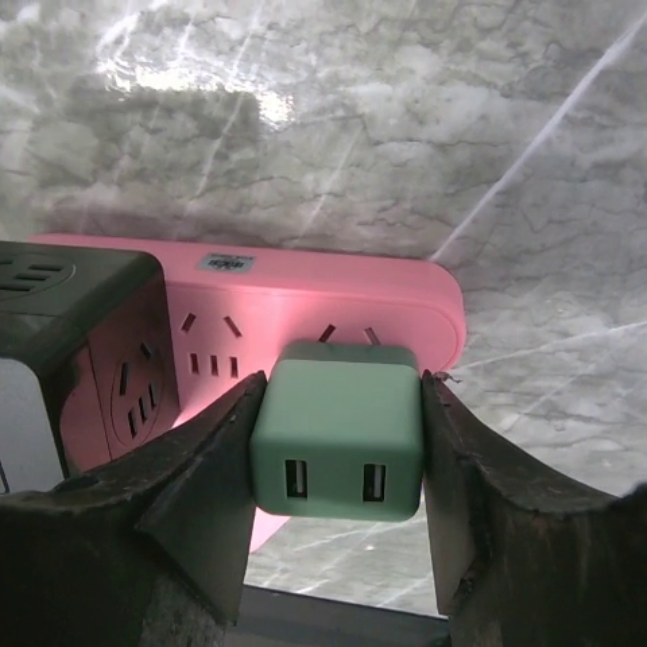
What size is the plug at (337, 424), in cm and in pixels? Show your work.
Physical size ≈ 4.7 cm
Edge pixels: (333, 517), (341, 346)
Size in the image = √((341 − 333)² + (517 − 346)²) = 171 px
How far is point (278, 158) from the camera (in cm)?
15.7
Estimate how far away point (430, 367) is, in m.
0.160
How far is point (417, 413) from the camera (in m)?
0.128
